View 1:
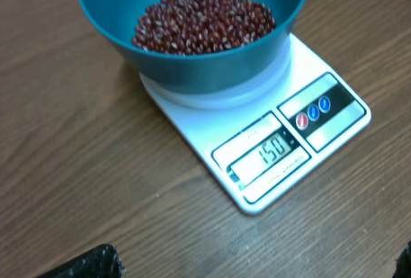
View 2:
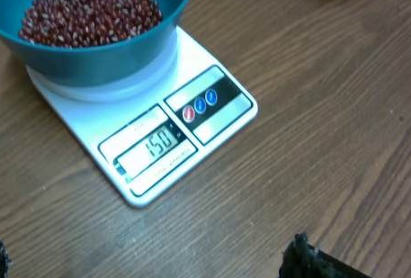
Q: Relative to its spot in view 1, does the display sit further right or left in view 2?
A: left
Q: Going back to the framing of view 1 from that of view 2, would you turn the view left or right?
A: left
